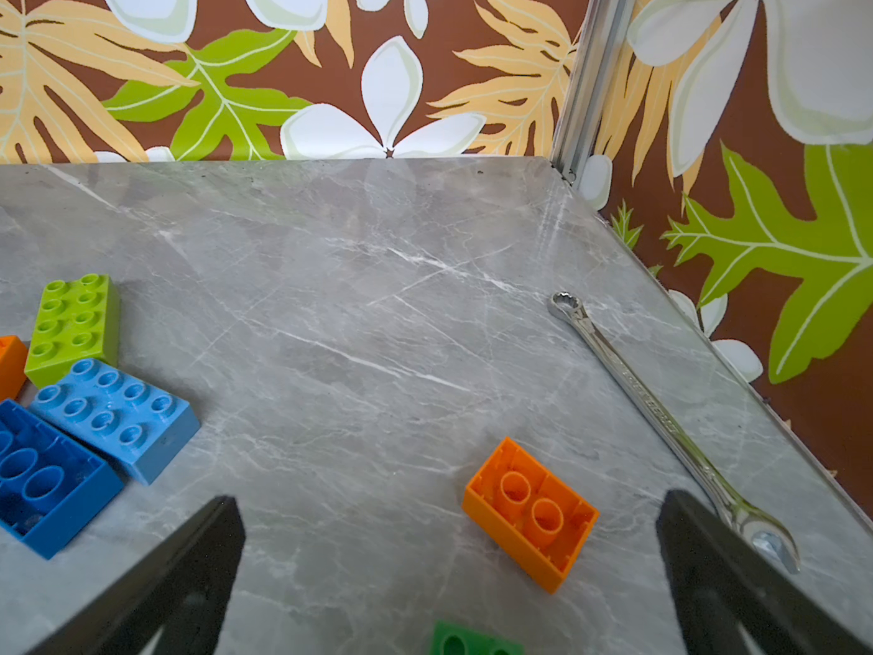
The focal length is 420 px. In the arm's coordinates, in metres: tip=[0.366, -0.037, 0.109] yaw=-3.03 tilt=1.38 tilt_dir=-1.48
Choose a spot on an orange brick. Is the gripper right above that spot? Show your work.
Orange brick: pixel (520, 503)
Where the gripper would land: (419, 653)
Gap right in the image ≈ 0.040 m
Gap up in the image ≈ 0.043 m
Image right, in the arm's axes = (cos(yaw), sin(yaw)) = (cos(-3.03), sin(-3.03)) = (-0.994, -0.111)
Image up, in the arm's axes = (-sin(yaw), cos(yaw)) = (0.111, -0.994)
Move = gap right * image right + gap up * image up = 0.040 * (-0.994, -0.111) + 0.043 * (0.111, -0.994) = (-0.035, -0.047) m
Goal = tip + move = (0.366, -0.037) + (-0.035, -0.047) = (0.331, -0.084) m
Length of the move = sqrt((-0.035)^2 + (-0.047)^2) = 0.059 m
Lined up (within 0.02 m)? 0.059 >= 0.02, so no
